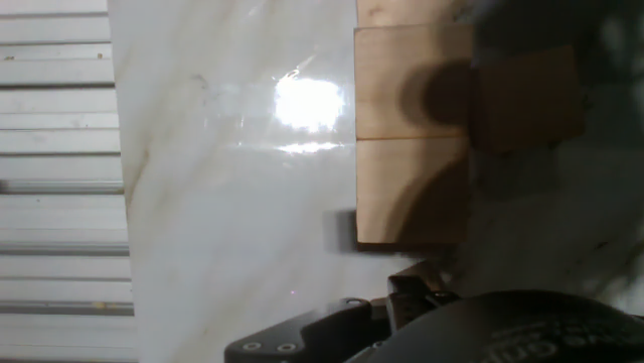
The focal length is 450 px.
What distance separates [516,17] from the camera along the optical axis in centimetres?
28.4

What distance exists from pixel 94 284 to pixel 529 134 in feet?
1.010

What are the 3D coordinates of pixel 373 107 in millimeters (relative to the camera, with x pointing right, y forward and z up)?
(20, 202, 34)

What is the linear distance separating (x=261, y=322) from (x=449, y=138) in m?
0.199

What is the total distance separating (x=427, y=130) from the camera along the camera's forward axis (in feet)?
0.664

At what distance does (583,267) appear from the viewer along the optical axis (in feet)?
0.997

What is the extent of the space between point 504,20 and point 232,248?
0.232m

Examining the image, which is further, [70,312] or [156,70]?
[70,312]

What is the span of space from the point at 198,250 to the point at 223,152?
2.83 inches

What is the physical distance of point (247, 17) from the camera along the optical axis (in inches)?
11.57

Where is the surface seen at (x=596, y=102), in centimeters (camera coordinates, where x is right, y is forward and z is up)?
(16.9, 28.9, 5.1)

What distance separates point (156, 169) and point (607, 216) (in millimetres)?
302

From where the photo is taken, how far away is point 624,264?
0.302 m

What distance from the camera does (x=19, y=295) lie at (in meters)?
0.337

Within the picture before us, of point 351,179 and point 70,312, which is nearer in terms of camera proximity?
point 351,179

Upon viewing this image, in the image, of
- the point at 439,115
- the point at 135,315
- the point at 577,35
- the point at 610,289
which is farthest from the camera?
the point at 135,315

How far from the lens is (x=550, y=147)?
295mm

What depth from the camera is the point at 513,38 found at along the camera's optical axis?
0.286 meters

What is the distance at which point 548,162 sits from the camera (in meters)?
0.296

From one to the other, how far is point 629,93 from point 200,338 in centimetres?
33.1

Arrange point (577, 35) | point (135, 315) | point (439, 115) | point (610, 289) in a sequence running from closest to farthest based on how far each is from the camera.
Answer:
1. point (439, 115)
2. point (577, 35)
3. point (610, 289)
4. point (135, 315)

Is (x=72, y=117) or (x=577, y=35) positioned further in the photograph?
(x=72, y=117)

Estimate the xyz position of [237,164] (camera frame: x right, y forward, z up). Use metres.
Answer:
(-0.062, 0.309, 0.013)
